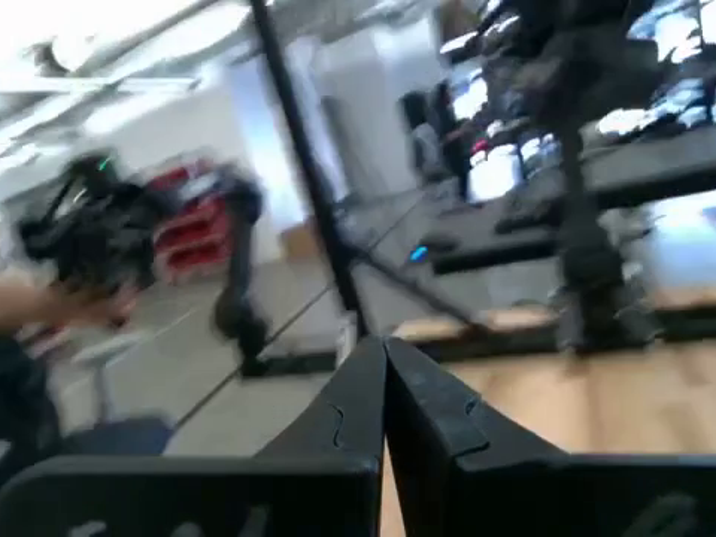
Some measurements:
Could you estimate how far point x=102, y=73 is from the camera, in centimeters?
Approximately 467.2 centimeters.

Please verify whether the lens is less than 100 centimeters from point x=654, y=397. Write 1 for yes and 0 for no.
1

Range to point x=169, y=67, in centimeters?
Approximately 472.6 centimeters.

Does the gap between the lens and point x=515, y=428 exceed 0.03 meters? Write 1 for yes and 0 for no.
1

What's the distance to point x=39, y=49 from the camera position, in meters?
Approximately 4.476 meters.

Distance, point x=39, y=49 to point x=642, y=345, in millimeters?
Approximately 5558 millimeters.

